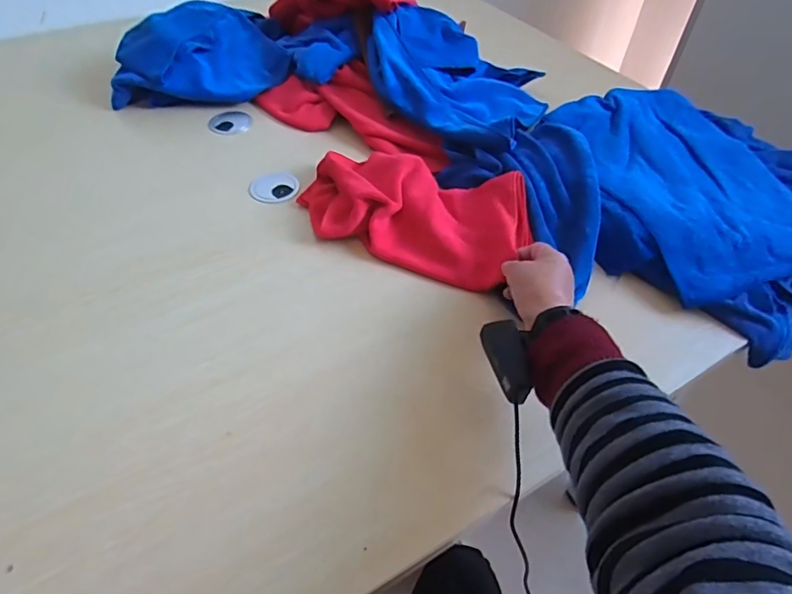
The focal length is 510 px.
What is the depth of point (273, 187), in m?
0.709
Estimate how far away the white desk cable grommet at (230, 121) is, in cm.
82.0
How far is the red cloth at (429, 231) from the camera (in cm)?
64.6
